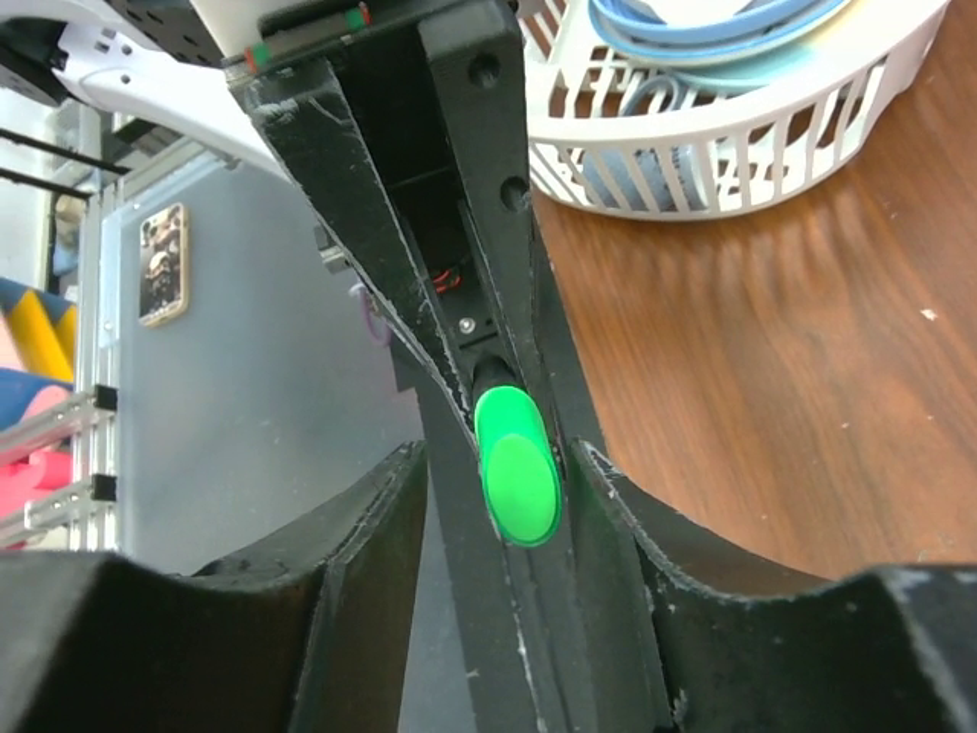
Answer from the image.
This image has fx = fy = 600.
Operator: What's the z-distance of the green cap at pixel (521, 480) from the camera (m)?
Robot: It's about 0.120m away.
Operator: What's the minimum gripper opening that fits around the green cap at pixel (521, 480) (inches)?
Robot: 0.6in or so.
